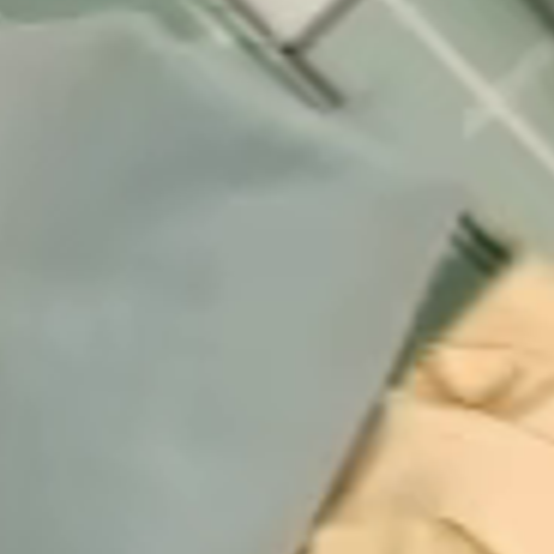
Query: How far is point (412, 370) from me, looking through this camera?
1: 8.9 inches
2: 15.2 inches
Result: 2
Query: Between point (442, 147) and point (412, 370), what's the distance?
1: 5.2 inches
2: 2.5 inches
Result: 2
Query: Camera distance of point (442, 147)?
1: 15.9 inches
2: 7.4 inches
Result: 1
